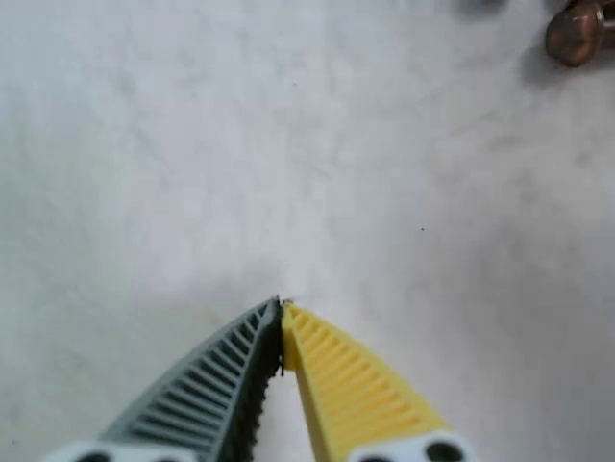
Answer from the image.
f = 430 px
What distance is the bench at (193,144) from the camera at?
Around 16.3 cm.

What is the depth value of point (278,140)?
Point (278,140) sits about 16.1 cm away.

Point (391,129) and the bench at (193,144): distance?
roughly 7.4 cm

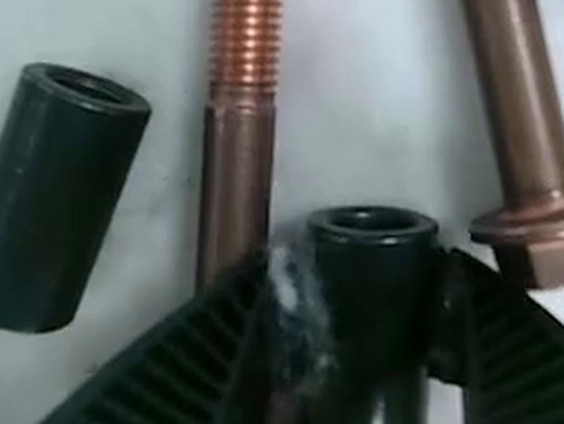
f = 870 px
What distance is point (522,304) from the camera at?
Around 11.6 cm.

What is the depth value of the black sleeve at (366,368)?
The black sleeve at (366,368) sits about 11.8 cm away.

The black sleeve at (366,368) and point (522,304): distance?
roughly 2.2 cm

